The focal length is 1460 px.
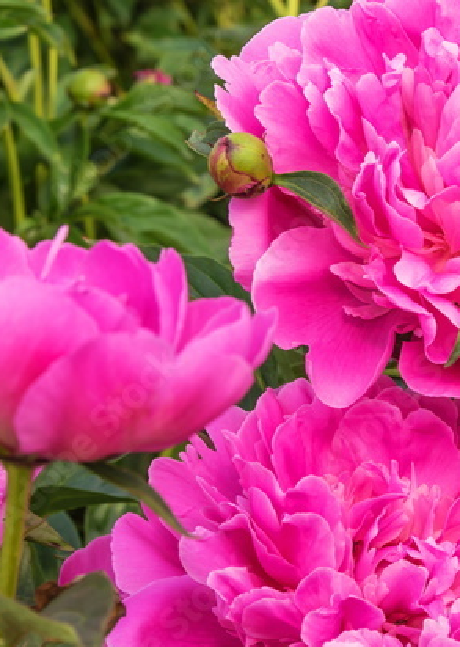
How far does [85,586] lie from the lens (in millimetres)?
445

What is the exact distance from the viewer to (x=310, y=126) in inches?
23.6

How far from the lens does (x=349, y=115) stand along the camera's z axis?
590 millimetres

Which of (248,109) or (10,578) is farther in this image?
(248,109)

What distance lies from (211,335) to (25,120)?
88 cm

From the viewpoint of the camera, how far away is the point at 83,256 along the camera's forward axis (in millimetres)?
485

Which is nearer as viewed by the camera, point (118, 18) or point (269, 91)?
point (269, 91)

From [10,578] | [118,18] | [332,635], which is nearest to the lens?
[10,578]

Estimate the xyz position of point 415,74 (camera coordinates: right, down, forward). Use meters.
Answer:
(0.07, -0.10, 0.60)

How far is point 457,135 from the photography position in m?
0.59

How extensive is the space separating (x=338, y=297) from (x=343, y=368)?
36 mm

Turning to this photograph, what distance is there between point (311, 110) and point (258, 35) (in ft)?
0.22

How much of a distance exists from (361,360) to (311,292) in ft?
0.12

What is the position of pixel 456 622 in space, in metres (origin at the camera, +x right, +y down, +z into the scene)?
(0.09, 0.11, 0.54)

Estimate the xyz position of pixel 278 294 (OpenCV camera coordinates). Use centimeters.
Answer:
(2, -1, 60)

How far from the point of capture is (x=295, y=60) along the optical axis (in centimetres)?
61

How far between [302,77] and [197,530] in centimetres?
19

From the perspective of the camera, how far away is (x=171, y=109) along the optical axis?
1.41 m

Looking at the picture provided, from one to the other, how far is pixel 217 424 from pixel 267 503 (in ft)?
0.22

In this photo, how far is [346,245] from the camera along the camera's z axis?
1.94 ft

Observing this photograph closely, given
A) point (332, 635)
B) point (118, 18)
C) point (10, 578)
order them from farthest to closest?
1. point (118, 18)
2. point (332, 635)
3. point (10, 578)

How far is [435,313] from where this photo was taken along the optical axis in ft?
1.92

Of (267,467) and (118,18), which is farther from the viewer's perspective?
(118,18)
